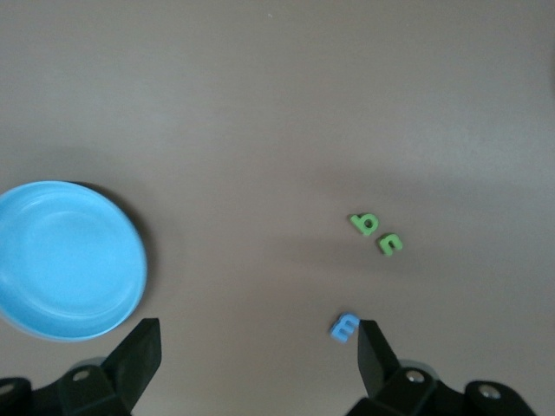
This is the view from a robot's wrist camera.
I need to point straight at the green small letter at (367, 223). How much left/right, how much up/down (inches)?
4.6 right, then 1.0 up
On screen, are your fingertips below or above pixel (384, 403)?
above
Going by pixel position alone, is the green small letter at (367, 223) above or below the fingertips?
above
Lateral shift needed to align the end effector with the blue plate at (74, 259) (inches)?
9.7 left
